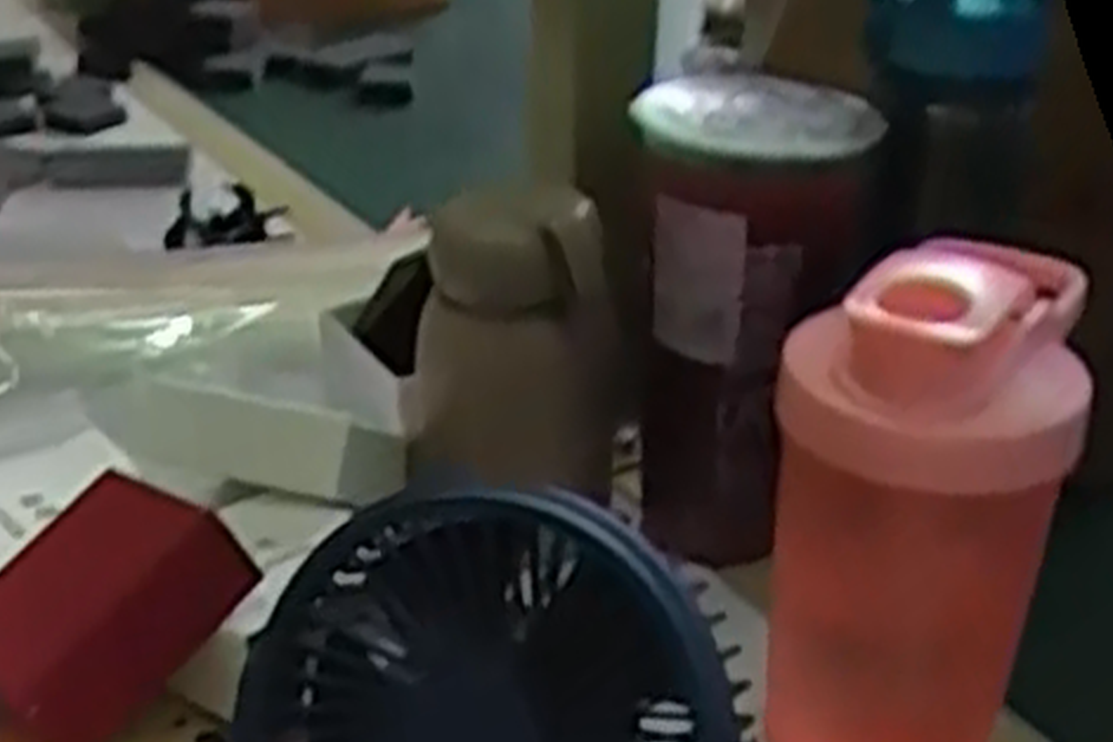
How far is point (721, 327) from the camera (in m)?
0.585
